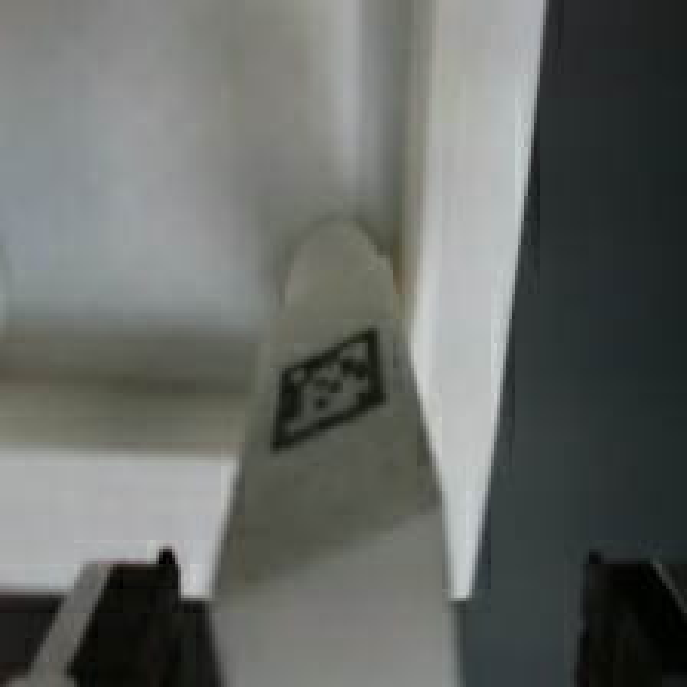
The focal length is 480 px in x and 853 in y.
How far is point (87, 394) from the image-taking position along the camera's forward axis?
0.148 m

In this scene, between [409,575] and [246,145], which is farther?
[246,145]

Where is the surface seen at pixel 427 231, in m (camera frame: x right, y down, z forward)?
(0.021, -0.016, 0.126)

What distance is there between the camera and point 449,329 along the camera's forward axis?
13.2 centimetres

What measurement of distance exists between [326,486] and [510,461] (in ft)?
0.402

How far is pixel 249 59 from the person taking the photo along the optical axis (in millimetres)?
138

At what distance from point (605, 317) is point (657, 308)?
0.062 feet

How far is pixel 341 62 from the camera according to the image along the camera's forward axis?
14.0cm

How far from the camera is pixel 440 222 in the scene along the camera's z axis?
0.125 metres

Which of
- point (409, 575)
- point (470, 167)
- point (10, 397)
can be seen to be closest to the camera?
point (409, 575)

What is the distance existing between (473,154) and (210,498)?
8.9 centimetres

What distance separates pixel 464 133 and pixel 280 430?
6.7 cm

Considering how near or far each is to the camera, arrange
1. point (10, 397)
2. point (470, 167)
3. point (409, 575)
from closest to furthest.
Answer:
1. point (409, 575)
2. point (470, 167)
3. point (10, 397)

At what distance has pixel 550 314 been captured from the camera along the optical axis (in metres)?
0.165

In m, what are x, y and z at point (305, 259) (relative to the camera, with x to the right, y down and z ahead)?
(-0.013, -0.013, 0.141)

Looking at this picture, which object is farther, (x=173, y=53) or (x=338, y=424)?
(x=173, y=53)

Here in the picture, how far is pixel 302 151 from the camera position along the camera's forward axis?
0.144 m

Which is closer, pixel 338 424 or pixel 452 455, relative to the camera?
pixel 338 424

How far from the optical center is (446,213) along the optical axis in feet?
0.410

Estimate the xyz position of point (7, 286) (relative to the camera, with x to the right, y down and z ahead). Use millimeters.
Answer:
(-100, -8, 142)

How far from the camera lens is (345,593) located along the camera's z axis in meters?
0.064

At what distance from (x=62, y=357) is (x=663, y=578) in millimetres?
157

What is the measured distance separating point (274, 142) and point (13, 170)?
0.241 ft
